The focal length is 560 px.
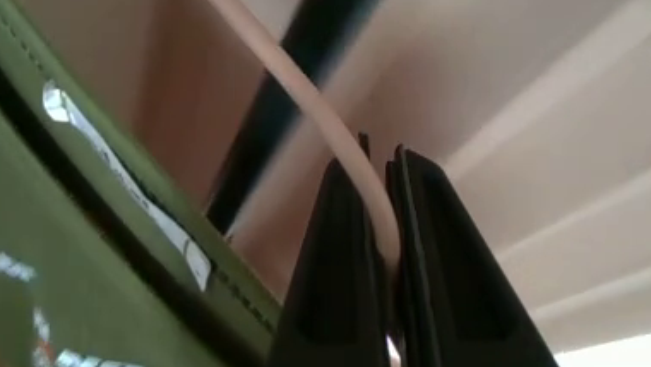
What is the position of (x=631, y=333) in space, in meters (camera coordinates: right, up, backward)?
(0.551, -0.270, -0.967)

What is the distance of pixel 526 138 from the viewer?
49.4 centimetres

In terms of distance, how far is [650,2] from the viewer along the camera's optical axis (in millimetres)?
344

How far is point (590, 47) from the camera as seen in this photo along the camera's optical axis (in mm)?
382

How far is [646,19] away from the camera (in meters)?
0.358

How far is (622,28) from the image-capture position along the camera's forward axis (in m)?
0.366

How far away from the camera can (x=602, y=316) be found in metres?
0.936

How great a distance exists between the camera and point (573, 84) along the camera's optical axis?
16.59 inches

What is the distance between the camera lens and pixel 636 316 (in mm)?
926

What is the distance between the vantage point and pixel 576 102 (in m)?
0.443
